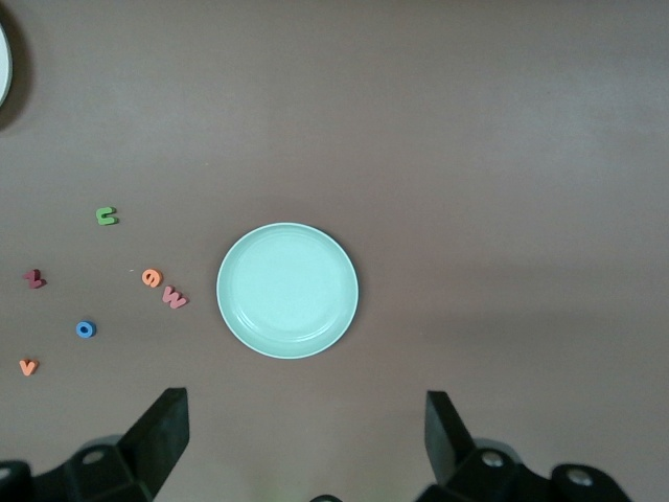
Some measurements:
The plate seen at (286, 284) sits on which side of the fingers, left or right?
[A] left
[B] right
A

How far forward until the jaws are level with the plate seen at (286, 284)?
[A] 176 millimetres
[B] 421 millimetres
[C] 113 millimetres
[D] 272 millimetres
B

